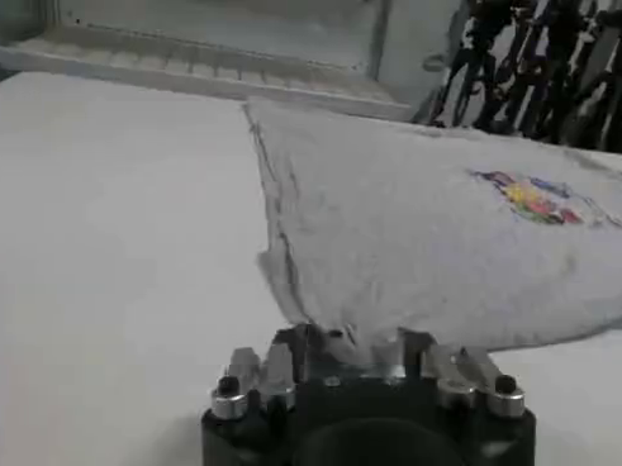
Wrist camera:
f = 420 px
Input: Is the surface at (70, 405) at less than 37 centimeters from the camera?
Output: Yes
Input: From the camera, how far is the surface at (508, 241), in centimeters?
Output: 37.4 centimeters
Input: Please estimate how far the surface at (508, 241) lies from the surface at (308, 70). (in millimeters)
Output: 999 millimeters
